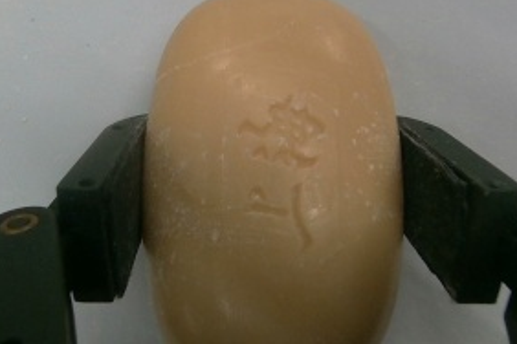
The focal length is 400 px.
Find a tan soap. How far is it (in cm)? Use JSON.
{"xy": [274, 193], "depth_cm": 6.7}
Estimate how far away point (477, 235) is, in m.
0.065
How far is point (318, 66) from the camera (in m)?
0.073
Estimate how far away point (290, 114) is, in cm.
6.9
